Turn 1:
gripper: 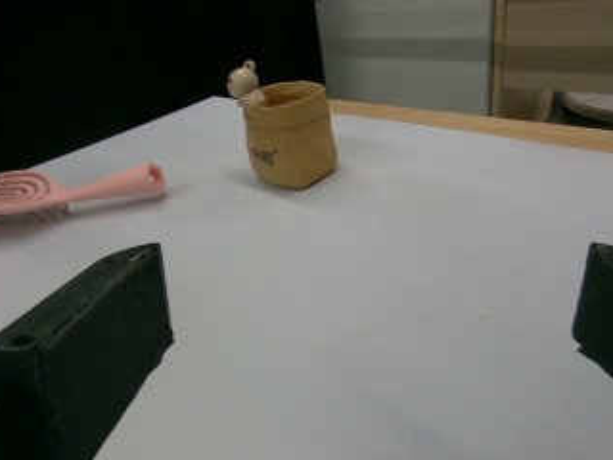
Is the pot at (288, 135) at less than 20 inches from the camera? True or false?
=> true
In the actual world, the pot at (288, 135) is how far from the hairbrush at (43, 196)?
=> 10 inches
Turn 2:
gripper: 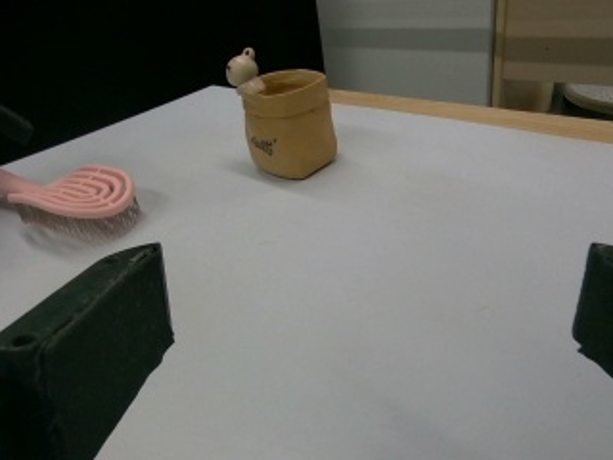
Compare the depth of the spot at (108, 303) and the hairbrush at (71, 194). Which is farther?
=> the hairbrush at (71, 194)
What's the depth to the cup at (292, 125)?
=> 13 inches
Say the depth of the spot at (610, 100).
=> 62 inches
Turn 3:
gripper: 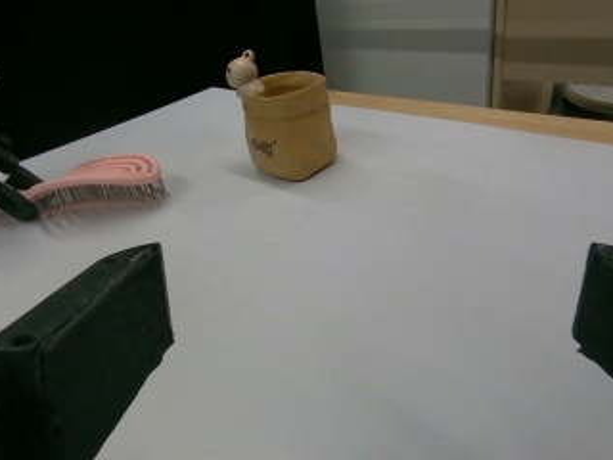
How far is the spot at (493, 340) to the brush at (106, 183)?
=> 13 inches
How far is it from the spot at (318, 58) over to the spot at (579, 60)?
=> 35 inches
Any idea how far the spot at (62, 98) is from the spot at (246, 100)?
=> 42 inches
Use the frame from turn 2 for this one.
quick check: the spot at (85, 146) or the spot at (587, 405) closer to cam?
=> the spot at (587, 405)
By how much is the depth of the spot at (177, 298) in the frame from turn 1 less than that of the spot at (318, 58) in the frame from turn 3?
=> 52 inches
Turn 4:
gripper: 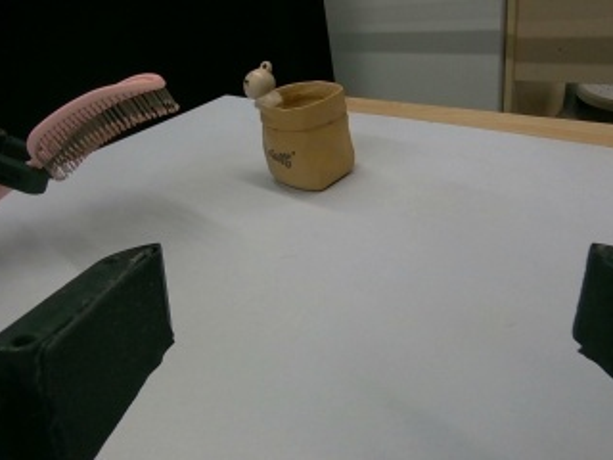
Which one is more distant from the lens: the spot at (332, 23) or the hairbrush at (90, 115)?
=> the spot at (332, 23)
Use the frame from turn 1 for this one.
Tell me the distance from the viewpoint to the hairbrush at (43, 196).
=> 16 inches
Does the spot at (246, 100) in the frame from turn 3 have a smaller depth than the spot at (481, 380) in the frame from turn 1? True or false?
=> false
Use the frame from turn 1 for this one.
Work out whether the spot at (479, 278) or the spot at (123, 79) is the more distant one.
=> the spot at (123, 79)
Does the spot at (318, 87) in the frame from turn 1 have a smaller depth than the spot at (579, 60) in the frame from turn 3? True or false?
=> true
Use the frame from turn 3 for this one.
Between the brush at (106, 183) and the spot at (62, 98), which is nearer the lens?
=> the brush at (106, 183)
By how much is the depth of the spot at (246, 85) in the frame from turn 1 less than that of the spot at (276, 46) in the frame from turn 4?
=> 46 inches
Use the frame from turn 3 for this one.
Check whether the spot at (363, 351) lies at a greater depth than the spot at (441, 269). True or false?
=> false
